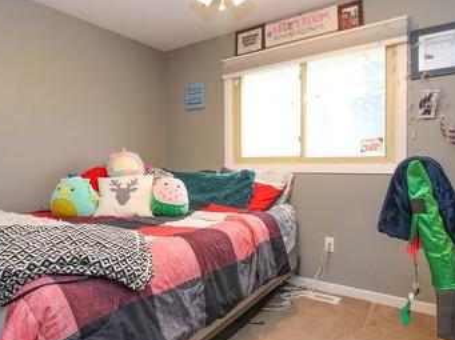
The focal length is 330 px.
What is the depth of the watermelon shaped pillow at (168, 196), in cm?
238.9
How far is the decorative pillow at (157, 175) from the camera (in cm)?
277.3
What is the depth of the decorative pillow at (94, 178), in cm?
267.0
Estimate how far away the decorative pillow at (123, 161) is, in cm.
270.7
